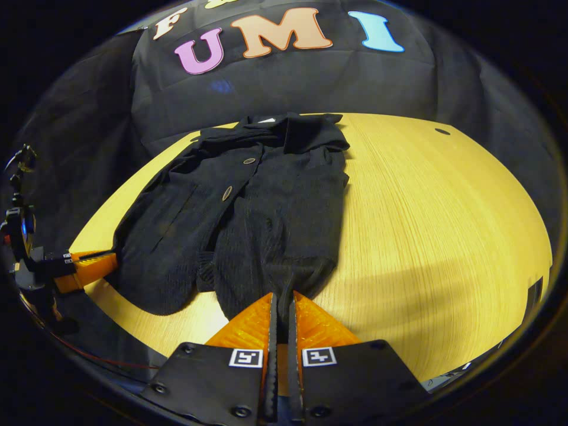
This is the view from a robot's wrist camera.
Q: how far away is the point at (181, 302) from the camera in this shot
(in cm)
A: Roughly 14.5 centimeters.
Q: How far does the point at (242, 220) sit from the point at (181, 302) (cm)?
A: Just about 11.2 centimeters.
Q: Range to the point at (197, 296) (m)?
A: Approximately 0.151 meters.
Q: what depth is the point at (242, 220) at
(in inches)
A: The depth is 7.7 inches.
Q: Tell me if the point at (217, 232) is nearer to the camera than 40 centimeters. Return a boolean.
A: true
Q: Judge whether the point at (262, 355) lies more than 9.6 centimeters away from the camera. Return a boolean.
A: false
